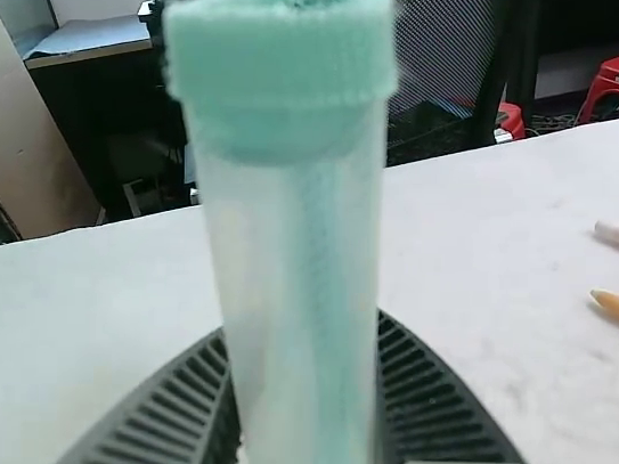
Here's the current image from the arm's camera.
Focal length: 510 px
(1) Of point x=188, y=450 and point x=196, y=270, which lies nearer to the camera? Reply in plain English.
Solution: Between point x=196, y=270 and point x=188, y=450, the nearer to the camera turns out to be point x=188, y=450.
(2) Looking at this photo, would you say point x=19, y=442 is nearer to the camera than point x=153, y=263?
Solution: Yes.
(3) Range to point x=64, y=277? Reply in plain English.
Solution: The camera is separated from point x=64, y=277 by 16.3 inches.
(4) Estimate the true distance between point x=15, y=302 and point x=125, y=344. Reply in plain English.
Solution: Point x=15, y=302 and point x=125, y=344 sit about 5.1 inches from each other.
